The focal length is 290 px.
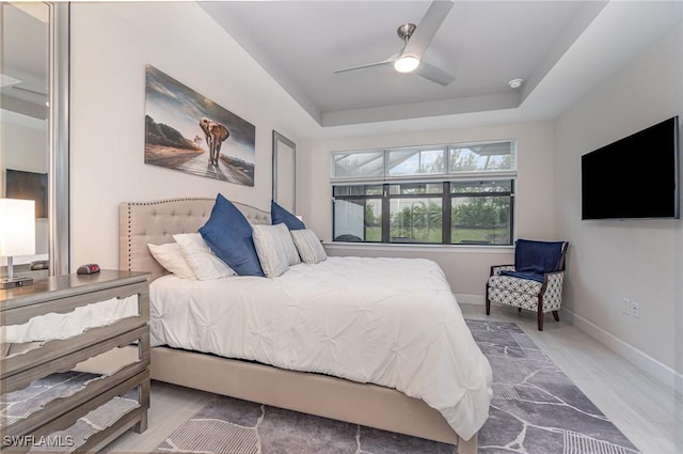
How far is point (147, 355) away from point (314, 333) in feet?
2.98

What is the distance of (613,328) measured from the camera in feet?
8.63

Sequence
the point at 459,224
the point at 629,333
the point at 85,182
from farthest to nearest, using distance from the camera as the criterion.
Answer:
the point at 459,224, the point at 629,333, the point at 85,182

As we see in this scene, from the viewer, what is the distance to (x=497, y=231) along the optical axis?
421 centimetres

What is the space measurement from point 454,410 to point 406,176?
11.9ft

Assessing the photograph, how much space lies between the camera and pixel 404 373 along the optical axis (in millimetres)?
1385

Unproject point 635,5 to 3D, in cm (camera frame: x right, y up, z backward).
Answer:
(184, 139, -182)

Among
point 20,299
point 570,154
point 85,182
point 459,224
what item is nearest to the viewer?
point 20,299

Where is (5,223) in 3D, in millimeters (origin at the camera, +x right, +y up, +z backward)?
(-1391, 13, -1199)

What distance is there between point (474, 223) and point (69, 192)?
4.41 m

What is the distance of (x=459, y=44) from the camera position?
2676 mm

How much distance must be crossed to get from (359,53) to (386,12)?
588mm

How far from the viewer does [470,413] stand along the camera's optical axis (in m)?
1.26

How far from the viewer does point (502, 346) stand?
2682 millimetres

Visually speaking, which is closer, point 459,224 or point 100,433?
point 100,433

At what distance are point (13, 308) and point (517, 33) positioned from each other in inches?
143

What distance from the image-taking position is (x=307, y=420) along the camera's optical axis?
5.43 feet

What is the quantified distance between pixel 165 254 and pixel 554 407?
2.74 metres

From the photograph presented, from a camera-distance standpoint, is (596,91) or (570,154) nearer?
(596,91)

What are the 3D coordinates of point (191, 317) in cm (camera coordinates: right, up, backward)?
(-93, -56, -179)

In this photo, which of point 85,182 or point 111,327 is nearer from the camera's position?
point 111,327

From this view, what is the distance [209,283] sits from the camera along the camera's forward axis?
73.8 inches

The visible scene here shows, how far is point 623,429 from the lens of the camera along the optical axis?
62.4 inches
